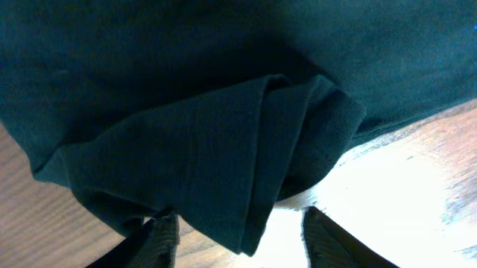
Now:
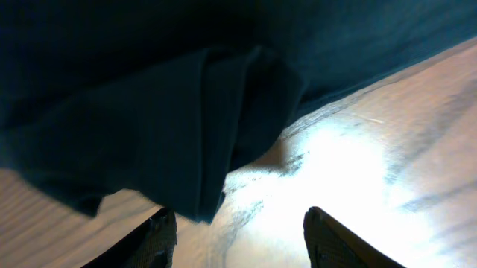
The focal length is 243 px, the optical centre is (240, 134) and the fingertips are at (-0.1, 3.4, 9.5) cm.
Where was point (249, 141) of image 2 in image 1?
[302, 167]
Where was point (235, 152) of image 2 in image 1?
[287, 179]
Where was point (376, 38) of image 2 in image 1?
[434, 70]
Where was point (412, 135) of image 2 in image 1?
[472, 173]
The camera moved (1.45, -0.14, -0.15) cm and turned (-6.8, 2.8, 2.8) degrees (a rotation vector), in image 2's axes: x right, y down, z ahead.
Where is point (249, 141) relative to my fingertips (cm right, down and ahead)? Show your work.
Match in image 1: (302, 167)
Lens distortion: small
With the camera's turn undone = (302, 167) rotated by (6.8, -2.8, -2.8) degrees = (290, 135)
Shift in x = 290 - 249 = 41 px
Pixels from centre = 290 - 240 = 50 px
Depth = (focal length * move right - pixels from centre * move ahead) / shift = (243 * 1.45 - 50 * (-0.15)) / 41 = (352.35 - (-7.5)) / 41 = 359.85 / 41 = 8.8 cm
Right of the camera = (x - centre x) * depth / focal length = (249 - 240) * 8.8 / 243 = 0.3 cm
Down from the camera = (y - centre y) * depth / focal length = (141 - 134) * 8.8 / 243 = 0.3 cm
Offset = (right, down, depth) - fingertips = (0.3, 0.3, 8.8) - (-0.1, 3.4, 9.5) = (0.4, -3.1, -0.7) cm
Between the fingers? no
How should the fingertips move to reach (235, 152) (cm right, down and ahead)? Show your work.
Match in image 1: (287, 179)
Lens distortion: small
With the camera's turn undone = (287, 179) rotated by (6.8, -2.8, -2.8) degrees = (276, 147)
Shift in x = 276 - 235 = 41 px
Pixels from centre = 276 - 240 = 36 px
Depth = (focal length * move right - pixels from centre * move ahead) / shift = (243 * 1.45 - 36 * (-0.15)) / 41 = (352.35 - (-5.4)) / 41 = 357.75 / 41 = 8.7 cm
Right of the camera = (x - centre x) * depth / focal length = (235 - 240) * 8.7 / 243 = -0.2 cm
Down from the camera = (y - centre y) * depth / focal length = (152 - 134) * 8.7 / 243 = 0.6 cm
Offset = (right, down, depth) - fingertips = (-0.2, 0.6, 8.7) - (-0.1, 3.4, 9.5) = (-0.1, -2.8, -0.8) cm
Between the fingers? no
